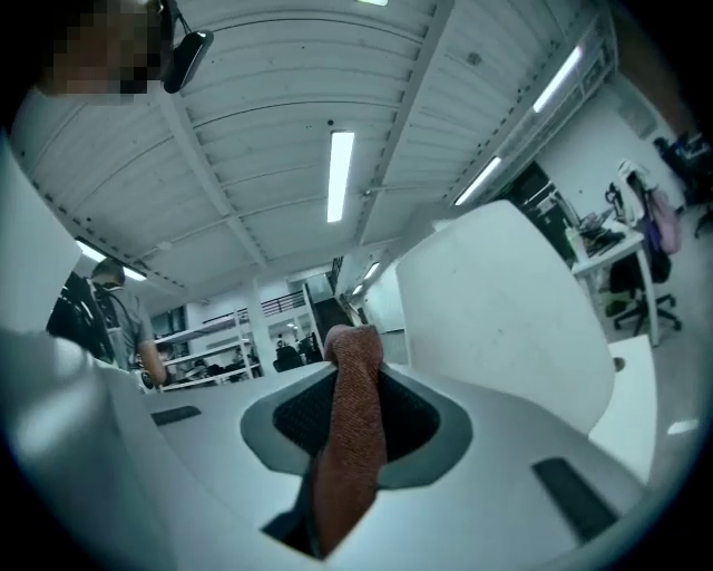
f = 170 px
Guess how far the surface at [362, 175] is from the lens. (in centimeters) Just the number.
215

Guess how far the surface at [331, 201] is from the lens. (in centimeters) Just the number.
186

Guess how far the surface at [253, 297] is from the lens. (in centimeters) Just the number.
296

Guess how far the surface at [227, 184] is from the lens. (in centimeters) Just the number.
147

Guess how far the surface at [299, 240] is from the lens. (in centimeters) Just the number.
308

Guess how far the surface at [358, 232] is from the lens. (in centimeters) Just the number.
347

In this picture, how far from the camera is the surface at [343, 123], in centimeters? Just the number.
136

